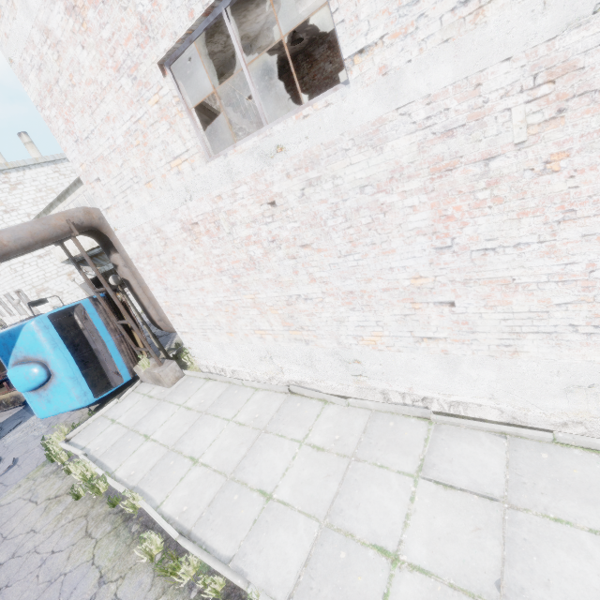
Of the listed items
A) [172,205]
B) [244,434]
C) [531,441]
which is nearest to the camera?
[531,441]

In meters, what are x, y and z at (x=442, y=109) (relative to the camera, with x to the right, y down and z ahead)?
(1.36, -1.83, 2.87)

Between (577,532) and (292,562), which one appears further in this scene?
(292,562)

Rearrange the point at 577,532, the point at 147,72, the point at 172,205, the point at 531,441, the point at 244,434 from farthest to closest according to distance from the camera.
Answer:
the point at 244,434, the point at 172,205, the point at 147,72, the point at 531,441, the point at 577,532

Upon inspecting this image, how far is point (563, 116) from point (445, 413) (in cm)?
411

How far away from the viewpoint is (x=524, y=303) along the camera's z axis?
3396 mm

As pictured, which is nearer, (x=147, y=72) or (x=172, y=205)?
(x=147, y=72)

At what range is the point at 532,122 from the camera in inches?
102

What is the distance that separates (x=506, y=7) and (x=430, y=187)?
141cm

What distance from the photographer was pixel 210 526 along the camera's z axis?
182 inches

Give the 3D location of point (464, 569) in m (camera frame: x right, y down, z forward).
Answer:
(1.73, 2.83, 3.15)

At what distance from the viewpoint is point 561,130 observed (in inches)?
100

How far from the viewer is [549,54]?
2355mm

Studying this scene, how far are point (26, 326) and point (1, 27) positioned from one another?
649 cm

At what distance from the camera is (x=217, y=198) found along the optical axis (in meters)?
4.99

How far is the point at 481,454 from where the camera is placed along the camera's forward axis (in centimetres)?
408

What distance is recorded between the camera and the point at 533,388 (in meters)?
3.87

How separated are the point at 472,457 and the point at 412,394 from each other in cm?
120

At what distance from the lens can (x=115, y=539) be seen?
5.03 meters

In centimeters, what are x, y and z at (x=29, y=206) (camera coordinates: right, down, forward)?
(-1876, -647, 2081)

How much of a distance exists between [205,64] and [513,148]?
501 cm

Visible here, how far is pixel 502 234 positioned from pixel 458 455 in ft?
9.90
